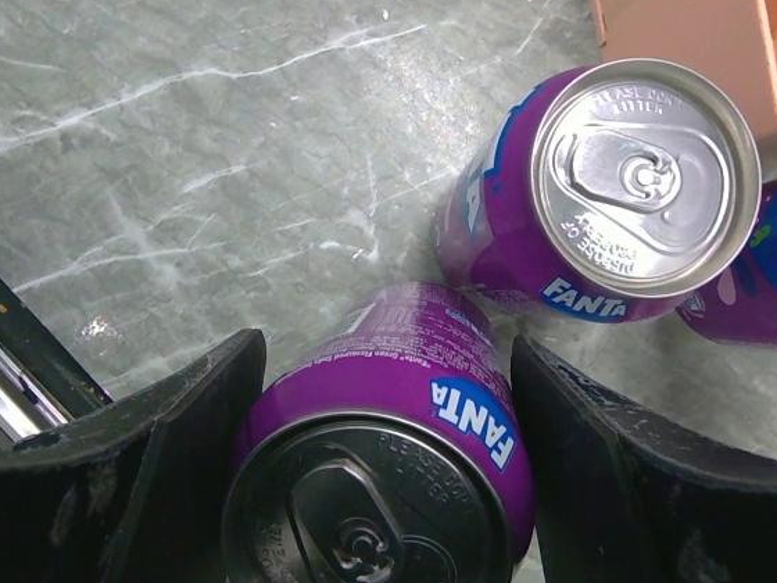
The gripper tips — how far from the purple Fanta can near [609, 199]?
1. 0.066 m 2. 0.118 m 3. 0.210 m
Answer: 1
